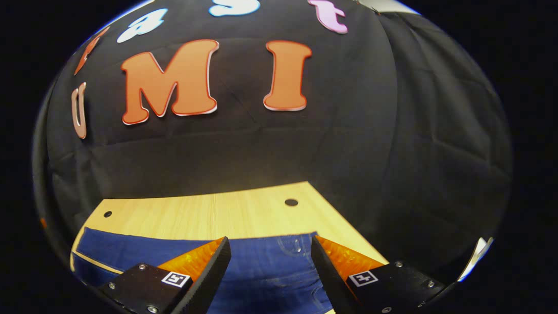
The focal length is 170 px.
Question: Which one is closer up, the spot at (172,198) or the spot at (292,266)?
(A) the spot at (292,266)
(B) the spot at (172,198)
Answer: (A)

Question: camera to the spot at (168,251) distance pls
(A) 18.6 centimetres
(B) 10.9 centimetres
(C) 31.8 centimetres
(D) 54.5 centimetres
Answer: (C)

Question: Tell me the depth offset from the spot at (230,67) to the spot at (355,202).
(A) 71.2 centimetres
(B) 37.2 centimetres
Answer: (B)

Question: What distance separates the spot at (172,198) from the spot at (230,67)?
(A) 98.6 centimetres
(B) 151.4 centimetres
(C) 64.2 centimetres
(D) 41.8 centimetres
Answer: (C)

